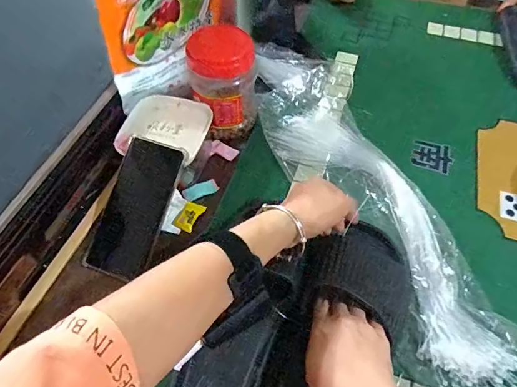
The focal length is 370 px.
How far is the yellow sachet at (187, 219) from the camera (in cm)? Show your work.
Endpoints: (199, 204), (181, 230)
Physical span ≈ 4.0 cm
Span in the image = √((199 − 181)² + (230 − 204)²) = 32 px
Depth = focal length × physical span ÷ span in the image = 370 × 4.0 ÷ 32 = 46.2 cm
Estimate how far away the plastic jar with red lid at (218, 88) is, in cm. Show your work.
Endpoints: (215, 24), (230, 140)
Physical span ≈ 16.3 cm
Span in the image = √((230 − 215)² + (140 − 24)²) = 117 px
Depth = focal length × physical span ÷ span in the image = 370 × 16.3 ÷ 117 = 51.5 cm
